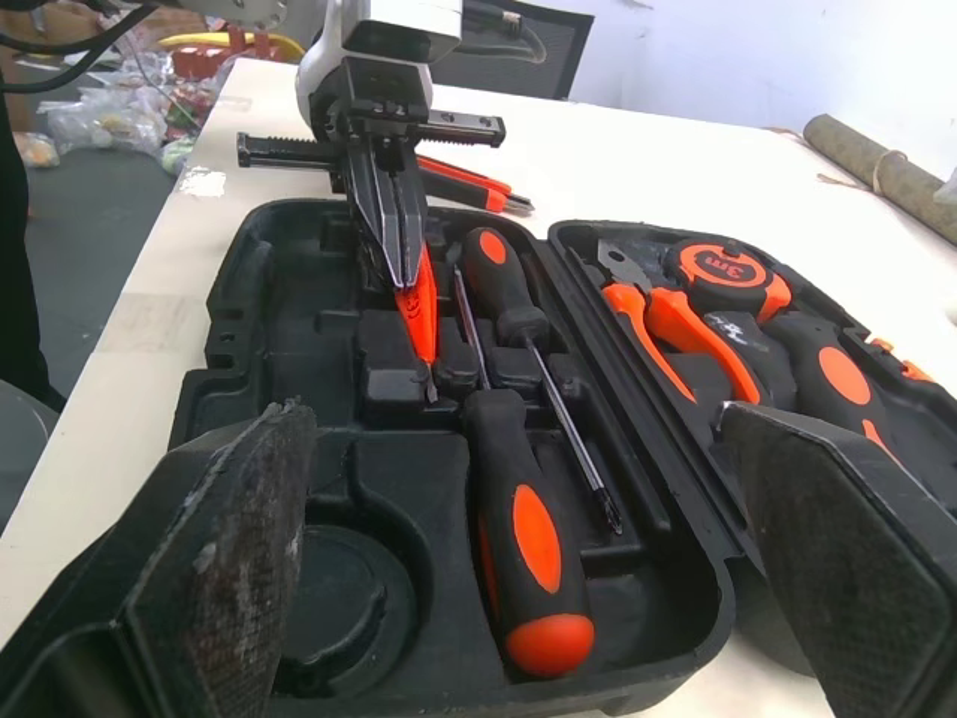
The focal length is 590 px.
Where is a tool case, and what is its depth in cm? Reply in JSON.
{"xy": [719, 486], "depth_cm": 18.7}
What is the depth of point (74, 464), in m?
0.19
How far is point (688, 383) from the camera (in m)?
0.24
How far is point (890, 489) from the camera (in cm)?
6.4
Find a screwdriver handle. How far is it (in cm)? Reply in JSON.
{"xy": [494, 265], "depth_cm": 28.0}
